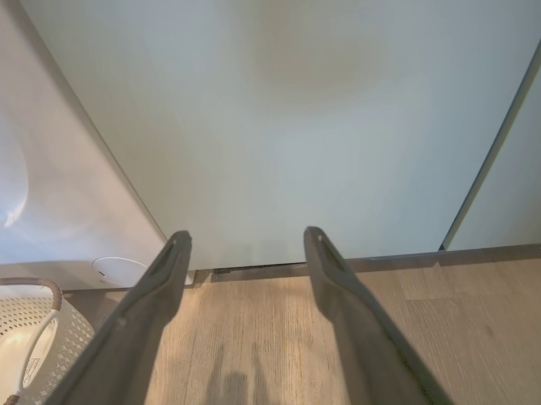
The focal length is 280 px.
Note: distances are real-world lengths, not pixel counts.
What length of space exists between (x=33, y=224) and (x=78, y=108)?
241mm

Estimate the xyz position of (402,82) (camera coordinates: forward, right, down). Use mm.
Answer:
(241, 113, -102)

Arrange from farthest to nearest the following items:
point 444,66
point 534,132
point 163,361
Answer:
point 163,361 → point 534,132 → point 444,66

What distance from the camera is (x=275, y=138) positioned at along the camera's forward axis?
27.7 centimetres

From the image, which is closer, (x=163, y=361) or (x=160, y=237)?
(x=160, y=237)

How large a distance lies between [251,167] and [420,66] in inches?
7.00

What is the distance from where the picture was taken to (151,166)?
297mm

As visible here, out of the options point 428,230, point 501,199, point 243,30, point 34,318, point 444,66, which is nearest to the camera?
point 243,30

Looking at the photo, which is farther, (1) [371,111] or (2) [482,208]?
(2) [482,208]

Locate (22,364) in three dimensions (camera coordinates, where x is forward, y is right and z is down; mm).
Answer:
(311, -315, 208)

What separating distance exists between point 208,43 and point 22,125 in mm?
211

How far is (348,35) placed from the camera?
0.212m

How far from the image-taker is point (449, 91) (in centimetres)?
24.9

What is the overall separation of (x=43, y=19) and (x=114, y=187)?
0.583ft

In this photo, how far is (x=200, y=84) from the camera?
0.233 meters

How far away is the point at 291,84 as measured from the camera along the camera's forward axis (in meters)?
0.237

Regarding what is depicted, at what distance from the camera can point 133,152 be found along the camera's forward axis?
28.2 cm

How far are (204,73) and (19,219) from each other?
0.360 m

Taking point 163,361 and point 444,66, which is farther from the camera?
point 163,361

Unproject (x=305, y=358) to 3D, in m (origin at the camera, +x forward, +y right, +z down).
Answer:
(0.430, 0.053, 0.243)

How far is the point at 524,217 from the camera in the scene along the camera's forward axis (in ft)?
1.253

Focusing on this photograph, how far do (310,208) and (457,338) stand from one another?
1.035ft

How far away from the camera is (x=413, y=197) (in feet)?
1.138
